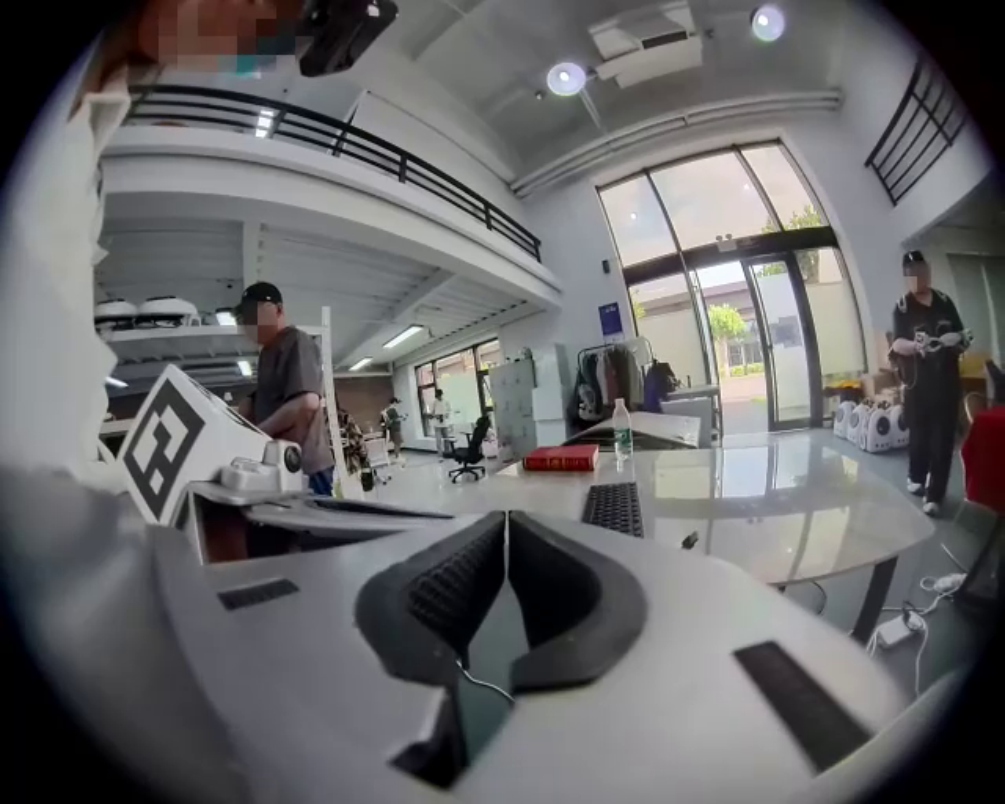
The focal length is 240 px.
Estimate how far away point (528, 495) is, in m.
0.686
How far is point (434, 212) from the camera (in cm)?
177.5
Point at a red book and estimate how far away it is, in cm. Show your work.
Pixel: (562, 456)
Endpoints: (523, 458), (597, 458)
Apparent span = 597 - 523 = 74 px
True span ≈ 28.3 cm
Distance = focal length × true span / apparent span = 240 × 28.3 / 74 = 91.8 cm
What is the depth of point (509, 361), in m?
3.996
